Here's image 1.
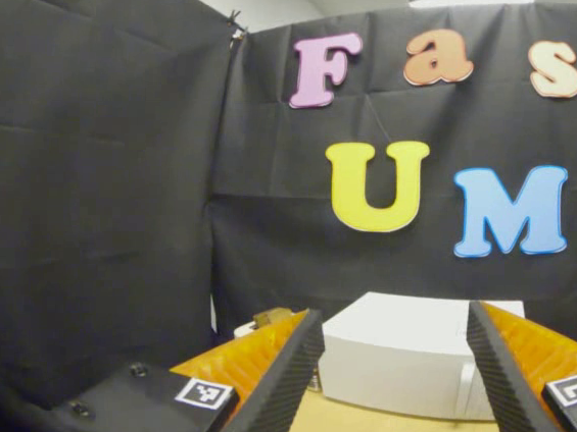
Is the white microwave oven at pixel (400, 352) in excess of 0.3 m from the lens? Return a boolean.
True
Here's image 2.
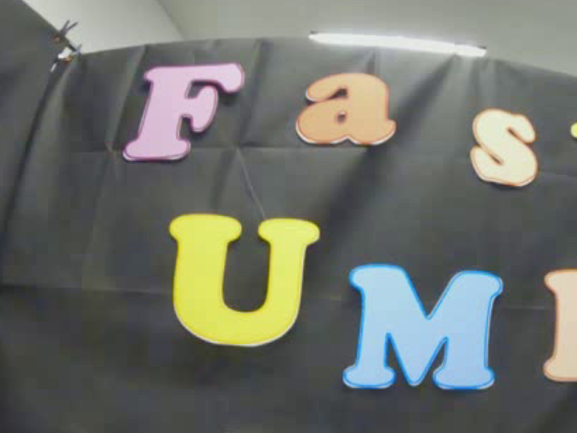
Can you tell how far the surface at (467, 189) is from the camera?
About 1.083 m from the camera.
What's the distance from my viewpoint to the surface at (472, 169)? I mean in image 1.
About 0.910 m.
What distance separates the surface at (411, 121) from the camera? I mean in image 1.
That's 1.012 m.
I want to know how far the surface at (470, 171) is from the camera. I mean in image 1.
Around 0.913 m.
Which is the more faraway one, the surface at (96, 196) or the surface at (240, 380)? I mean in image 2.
The surface at (96, 196) is more distant.
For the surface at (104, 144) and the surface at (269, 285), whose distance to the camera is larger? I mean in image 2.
It would be the surface at (104, 144).
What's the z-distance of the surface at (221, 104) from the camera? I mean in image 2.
1.235 m, roughly.
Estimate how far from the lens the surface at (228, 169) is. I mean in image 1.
It's 1.358 m away.
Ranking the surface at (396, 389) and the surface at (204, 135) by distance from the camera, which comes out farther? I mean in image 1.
The surface at (204, 135) is further.
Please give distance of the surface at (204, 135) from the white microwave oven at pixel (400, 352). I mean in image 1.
That's roughly 1.145 m.
